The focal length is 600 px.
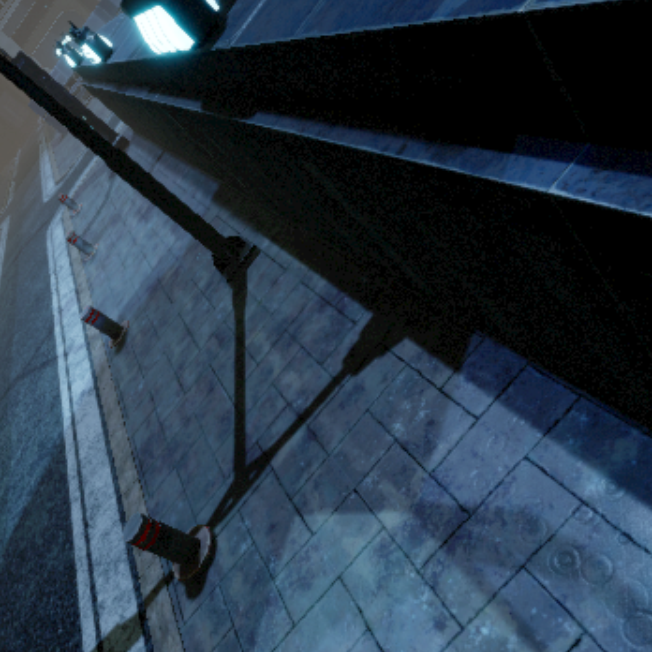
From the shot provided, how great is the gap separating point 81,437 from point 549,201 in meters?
7.46

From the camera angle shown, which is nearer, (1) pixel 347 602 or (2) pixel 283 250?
(1) pixel 347 602

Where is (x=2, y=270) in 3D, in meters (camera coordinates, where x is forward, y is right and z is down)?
(22.81, -11.86, -1.82)

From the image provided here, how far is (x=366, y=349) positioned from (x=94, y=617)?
11.2 feet

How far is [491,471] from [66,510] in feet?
18.2

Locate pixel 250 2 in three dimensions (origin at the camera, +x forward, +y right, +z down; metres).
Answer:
(3.58, -0.41, -1.68)

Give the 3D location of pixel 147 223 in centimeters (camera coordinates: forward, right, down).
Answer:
(1132, -322, -172)

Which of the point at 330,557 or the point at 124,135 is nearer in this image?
the point at 330,557

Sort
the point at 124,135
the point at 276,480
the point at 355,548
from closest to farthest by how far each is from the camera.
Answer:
the point at 355,548 → the point at 276,480 → the point at 124,135

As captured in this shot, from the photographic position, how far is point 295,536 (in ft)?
12.7

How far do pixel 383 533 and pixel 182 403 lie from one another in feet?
11.1

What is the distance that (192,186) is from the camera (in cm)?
1053

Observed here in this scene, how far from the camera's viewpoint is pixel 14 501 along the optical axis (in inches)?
324

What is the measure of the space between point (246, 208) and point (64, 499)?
14.0 ft

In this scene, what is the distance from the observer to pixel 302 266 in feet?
19.9

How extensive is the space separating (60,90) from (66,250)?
154 inches

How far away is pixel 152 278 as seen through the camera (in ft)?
30.6

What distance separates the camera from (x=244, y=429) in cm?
508

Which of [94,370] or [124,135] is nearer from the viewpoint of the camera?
[94,370]

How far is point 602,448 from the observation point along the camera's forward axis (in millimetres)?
2782

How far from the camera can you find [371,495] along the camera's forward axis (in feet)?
11.9

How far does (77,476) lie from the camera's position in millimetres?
7098

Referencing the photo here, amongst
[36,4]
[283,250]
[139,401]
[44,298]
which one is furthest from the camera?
[36,4]
